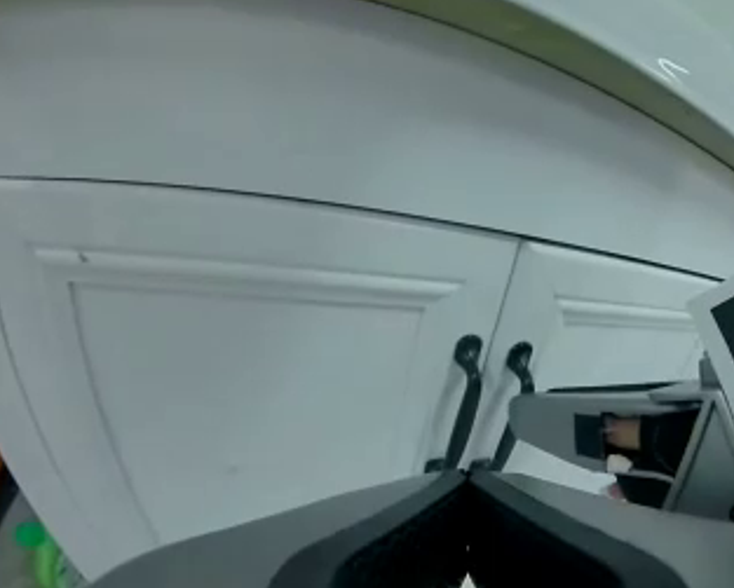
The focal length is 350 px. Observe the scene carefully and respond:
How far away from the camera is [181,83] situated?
13.6cm

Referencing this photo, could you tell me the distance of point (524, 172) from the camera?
16.6cm

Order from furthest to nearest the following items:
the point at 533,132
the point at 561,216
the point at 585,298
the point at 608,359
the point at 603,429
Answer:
the point at 608,359 → the point at 585,298 → the point at 561,216 → the point at 533,132 → the point at 603,429

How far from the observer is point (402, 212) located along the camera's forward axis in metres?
0.170

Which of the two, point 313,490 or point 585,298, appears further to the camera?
point 313,490

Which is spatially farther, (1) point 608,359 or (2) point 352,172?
(1) point 608,359

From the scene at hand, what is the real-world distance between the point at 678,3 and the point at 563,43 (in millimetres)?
69

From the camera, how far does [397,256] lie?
18.2cm

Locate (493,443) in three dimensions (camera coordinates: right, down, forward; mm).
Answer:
(92, 116, 244)

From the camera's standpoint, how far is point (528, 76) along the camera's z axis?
0.475 feet

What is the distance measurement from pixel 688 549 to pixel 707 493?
61 millimetres

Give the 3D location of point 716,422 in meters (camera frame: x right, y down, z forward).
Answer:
(0.105, 0.042, 0.071)

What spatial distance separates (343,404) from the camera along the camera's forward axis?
0.218m

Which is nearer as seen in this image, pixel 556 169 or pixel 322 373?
pixel 556 169

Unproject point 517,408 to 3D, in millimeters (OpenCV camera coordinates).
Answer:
(82, 66, 181)

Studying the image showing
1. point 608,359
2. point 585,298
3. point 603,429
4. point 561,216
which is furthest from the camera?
point 608,359

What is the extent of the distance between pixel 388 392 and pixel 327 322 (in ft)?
0.205

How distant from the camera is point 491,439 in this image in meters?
0.242

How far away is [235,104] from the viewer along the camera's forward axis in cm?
14.3

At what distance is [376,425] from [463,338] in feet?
0.270

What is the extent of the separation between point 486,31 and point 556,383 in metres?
0.232

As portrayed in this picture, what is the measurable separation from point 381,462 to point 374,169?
19.6 centimetres

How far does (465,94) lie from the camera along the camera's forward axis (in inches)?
5.83
